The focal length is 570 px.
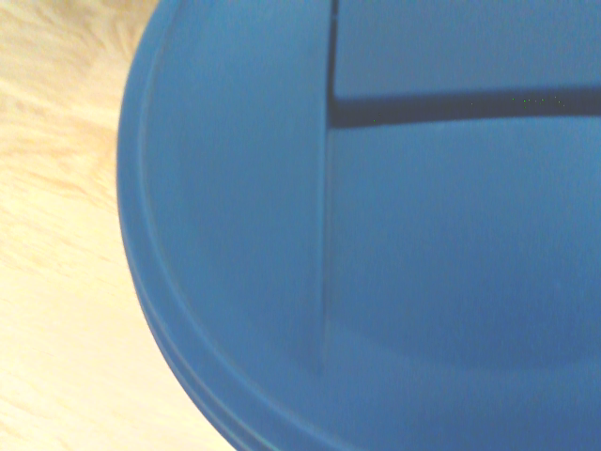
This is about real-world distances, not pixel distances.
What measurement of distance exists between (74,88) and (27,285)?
4.98 inches

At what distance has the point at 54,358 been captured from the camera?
0.329 m

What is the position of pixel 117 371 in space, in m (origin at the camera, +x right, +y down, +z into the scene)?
(-0.103, 0.082, 0.324)

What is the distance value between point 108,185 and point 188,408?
0.463ft

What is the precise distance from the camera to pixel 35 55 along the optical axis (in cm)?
37.3

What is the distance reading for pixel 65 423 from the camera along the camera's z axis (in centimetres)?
32.0

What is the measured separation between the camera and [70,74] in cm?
36.8

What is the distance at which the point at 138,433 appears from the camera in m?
0.316

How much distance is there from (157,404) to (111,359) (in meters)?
0.037

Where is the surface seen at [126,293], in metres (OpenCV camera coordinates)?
(-0.102, 0.039, 0.334)

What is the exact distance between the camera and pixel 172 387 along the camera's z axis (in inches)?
12.60

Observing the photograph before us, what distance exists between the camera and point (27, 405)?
0.324 m

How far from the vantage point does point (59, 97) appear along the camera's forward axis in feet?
1.198

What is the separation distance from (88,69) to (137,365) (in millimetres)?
190

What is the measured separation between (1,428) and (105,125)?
0.187 metres

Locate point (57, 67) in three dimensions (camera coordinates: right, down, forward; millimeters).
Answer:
(-156, -103, 370)

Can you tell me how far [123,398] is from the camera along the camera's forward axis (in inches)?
12.63

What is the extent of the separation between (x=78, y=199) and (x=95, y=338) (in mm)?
85
